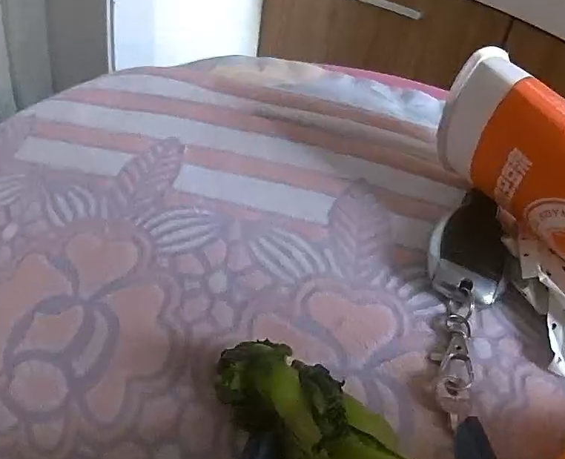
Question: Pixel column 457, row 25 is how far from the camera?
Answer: 45.4cm.

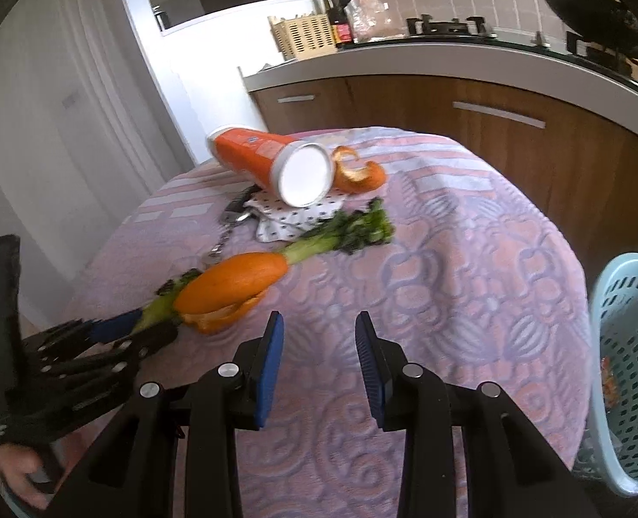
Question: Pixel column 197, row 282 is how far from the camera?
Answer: 16.7cm.

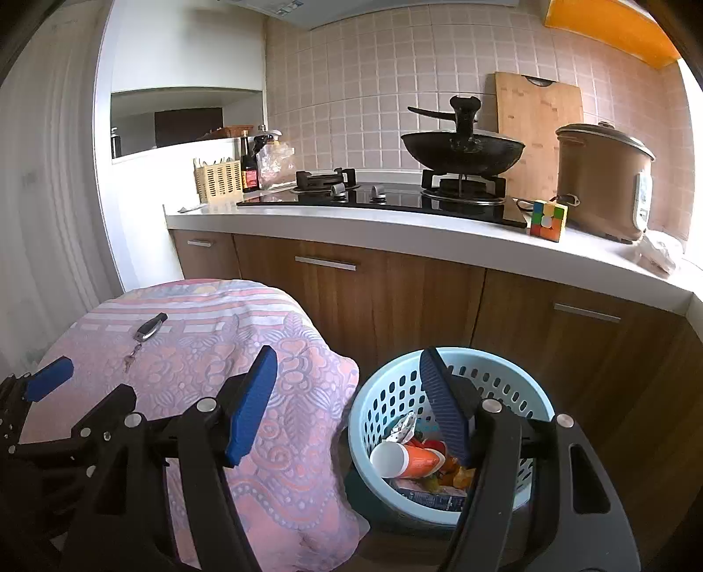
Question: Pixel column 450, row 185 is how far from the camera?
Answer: 60.1cm.

